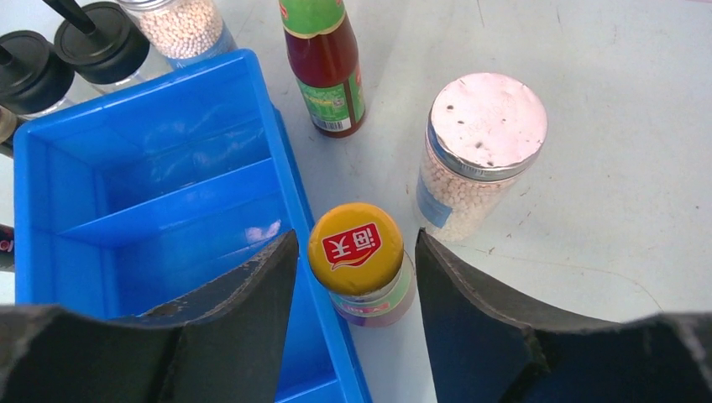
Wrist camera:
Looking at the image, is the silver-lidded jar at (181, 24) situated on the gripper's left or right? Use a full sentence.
From the hand's current position, the silver-lidded jar at (181, 24) is to the left.
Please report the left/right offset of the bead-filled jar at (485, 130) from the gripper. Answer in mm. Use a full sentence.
Measured sideways from the fingers, the position of the bead-filled jar at (485, 130) is 64 millimeters right.
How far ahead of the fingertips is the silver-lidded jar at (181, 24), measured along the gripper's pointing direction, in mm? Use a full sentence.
Counting only the direction the gripper points, the silver-lidded jar at (181, 24) is ahead of the jaw tips by 184 millimeters.
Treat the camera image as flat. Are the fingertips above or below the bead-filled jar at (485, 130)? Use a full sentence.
In the camera image, the fingertips are below the bead-filled jar at (485, 130).
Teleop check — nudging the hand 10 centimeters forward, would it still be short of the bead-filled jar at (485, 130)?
nope
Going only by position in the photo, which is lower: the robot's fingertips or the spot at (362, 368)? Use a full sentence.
In the photo, the spot at (362, 368) appears lower than the robot's fingertips.
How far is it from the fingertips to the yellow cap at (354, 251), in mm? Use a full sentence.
The yellow cap at (354, 251) lies roughly 28 millimeters from the fingertips.
